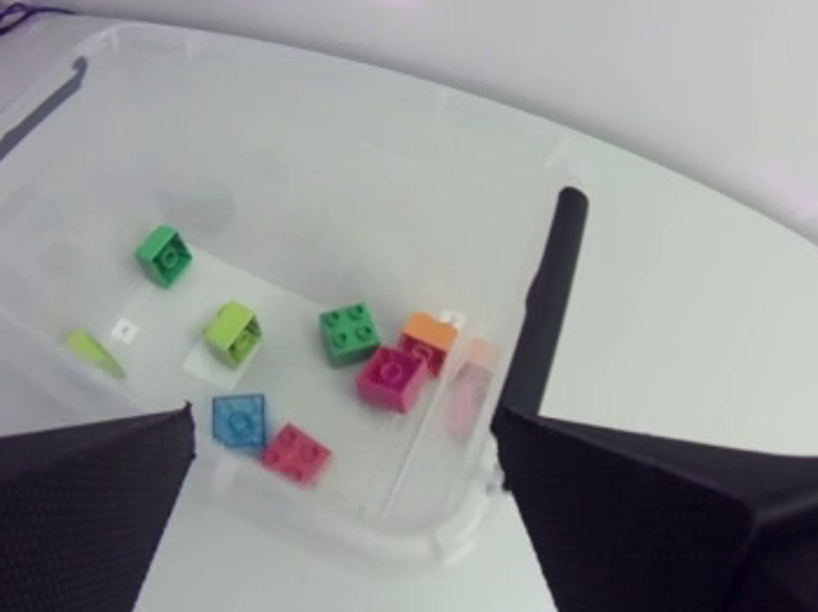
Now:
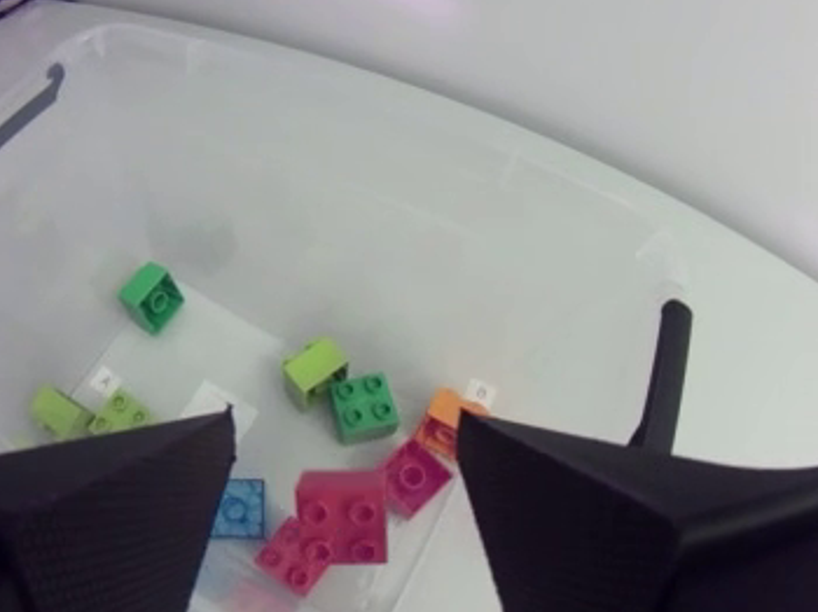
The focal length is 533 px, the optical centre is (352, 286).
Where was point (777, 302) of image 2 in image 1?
[738, 241]
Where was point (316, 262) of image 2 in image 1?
[300, 209]
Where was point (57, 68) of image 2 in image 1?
[81, 61]
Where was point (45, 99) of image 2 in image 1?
[71, 87]
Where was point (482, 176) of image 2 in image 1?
[419, 118]
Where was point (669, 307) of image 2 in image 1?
[564, 194]
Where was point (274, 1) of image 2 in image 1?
[258, 1]
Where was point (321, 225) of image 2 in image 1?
[300, 175]
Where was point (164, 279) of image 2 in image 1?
[174, 238]
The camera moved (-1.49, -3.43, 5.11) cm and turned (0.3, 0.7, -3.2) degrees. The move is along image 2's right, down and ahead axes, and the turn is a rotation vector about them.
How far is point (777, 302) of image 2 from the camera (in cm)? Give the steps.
In image 1: (738, 241)
Lens distortion: too large to triangulate
Depth: about 36.9 cm
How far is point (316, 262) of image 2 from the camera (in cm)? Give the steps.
In image 1: (300, 209)
Lens distortion: small
Corrected for the turn = (300, 209) rotated by (-0.3, -0.7, 3.2) degrees = (298, 209)
Disparity in y = 209 - 262 = -53 px
Pixels from centre = 209 - 286 = -77 px
Depth = (focal length * move down - pixels from centre * move ahead) / disparity = (533 * (-3.43) - (-77) * 5.11) / (-53) = (-1828.19 - (-393.47)) / (-53) = -1434.72 / (-53) = 27.1 cm
